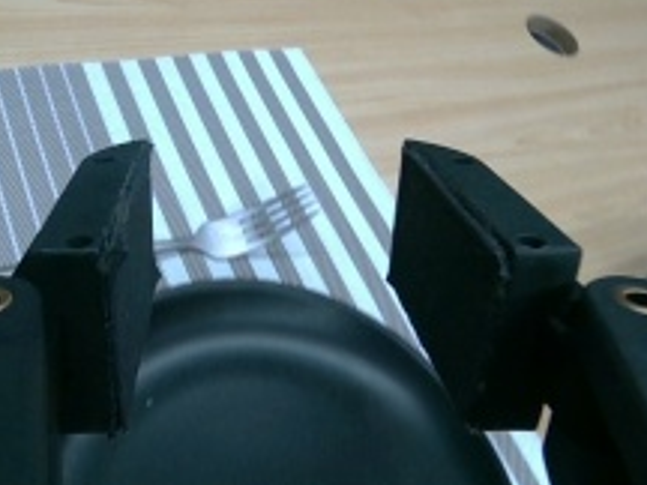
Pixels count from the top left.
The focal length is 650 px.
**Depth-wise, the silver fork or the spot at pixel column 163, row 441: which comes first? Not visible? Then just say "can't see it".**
the spot at pixel column 163, row 441

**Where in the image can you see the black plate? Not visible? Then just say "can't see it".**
column 277, row 456

